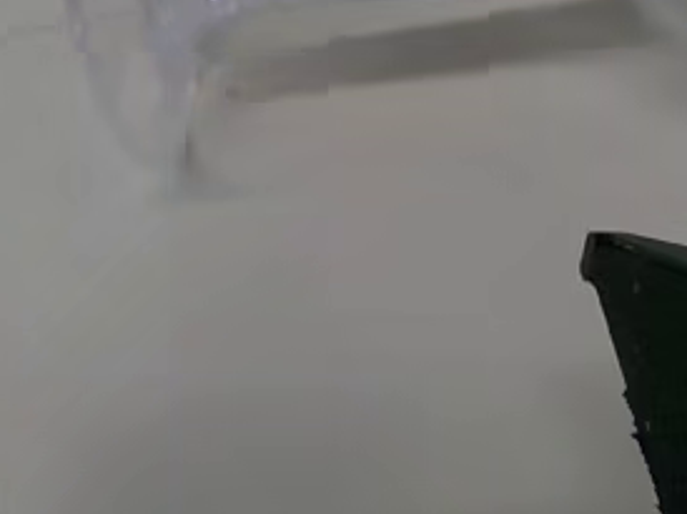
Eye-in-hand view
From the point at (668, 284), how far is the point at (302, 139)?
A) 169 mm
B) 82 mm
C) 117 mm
C
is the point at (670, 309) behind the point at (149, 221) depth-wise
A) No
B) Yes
A
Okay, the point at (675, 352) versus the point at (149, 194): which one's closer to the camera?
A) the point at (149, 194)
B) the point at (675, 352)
B
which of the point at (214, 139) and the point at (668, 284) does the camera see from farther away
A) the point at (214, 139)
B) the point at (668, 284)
A
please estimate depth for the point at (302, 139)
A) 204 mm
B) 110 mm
A
